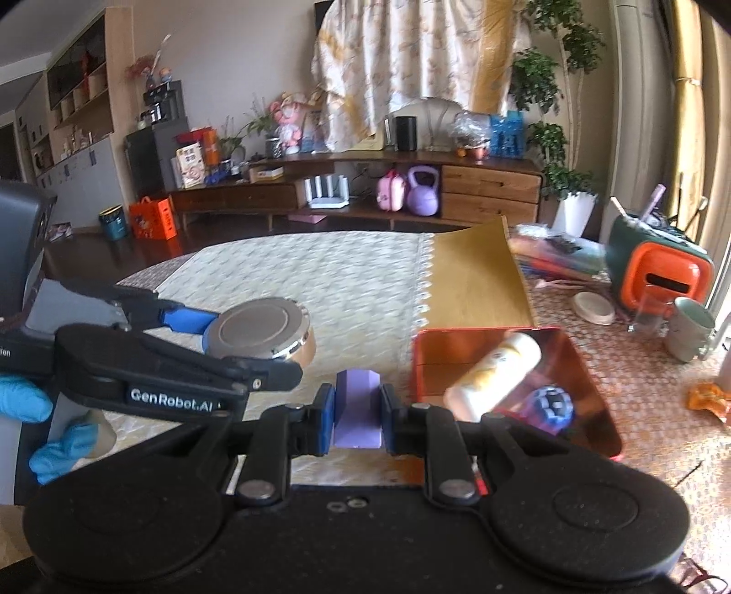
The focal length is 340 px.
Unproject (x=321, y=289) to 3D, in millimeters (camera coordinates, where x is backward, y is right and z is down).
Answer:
(-566, -62, -38)

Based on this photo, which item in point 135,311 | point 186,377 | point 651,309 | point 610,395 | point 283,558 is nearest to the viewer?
point 283,558

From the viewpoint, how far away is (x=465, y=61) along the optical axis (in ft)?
4.51

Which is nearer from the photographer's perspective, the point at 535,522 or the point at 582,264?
the point at 535,522

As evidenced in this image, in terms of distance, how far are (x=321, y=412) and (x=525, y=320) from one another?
0.44 metres

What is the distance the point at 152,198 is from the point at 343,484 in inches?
110.61

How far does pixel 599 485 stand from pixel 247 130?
8.453ft

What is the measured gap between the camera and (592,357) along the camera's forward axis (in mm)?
388

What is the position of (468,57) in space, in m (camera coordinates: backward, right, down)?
(-1.356, 0.577, -1.341)

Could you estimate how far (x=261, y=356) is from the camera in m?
0.19

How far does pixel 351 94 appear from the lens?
5.479 ft

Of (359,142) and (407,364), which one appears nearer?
(407,364)

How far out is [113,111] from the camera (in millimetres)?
2016

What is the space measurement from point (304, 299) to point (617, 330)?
51.1 cm

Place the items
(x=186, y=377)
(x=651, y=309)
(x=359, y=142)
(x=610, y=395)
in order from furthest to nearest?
(x=359, y=142)
(x=651, y=309)
(x=610, y=395)
(x=186, y=377)

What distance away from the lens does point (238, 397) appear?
0.13 m

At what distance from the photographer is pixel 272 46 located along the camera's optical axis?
1.68m

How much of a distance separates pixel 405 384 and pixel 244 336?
0.739 ft

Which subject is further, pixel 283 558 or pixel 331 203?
pixel 331 203

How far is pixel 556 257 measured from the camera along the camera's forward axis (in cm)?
53.6

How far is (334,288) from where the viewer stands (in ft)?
1.86

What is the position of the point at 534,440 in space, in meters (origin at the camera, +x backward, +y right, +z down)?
(-0.073, 0.044, 0.032)

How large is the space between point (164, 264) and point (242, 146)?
1875 mm
